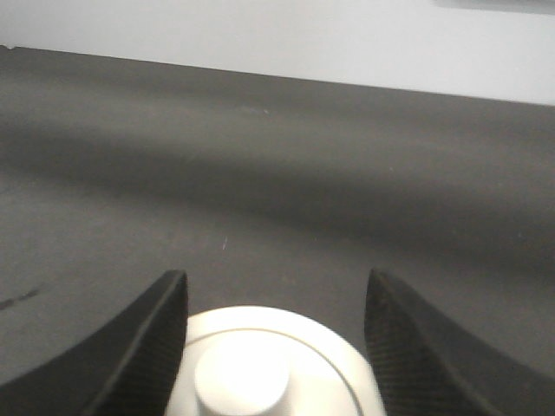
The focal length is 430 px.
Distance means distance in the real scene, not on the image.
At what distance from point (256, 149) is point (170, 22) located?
1.244 ft

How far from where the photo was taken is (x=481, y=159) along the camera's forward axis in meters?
0.414

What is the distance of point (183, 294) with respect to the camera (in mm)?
113

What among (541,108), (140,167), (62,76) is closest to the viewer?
(140,167)

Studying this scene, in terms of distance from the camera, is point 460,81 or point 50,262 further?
point 460,81

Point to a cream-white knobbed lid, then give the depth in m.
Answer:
(273, 364), 0.146 m

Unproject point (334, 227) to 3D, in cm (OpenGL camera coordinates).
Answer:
(4.1, -2.5, -31.1)

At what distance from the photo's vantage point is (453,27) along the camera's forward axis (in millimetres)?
570

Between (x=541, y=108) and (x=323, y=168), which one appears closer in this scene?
(x=323, y=168)

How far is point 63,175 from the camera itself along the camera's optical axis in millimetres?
366

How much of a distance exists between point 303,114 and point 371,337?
41.4cm

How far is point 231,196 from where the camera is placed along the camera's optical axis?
1.129ft

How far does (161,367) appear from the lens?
0.308 ft

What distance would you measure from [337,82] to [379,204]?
1.025 feet

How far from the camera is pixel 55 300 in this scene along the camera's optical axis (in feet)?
0.797

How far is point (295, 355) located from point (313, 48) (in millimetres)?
546

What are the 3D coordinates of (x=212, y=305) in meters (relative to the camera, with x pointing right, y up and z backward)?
(-0.037, -0.063, -0.243)

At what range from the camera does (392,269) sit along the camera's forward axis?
0.276 meters
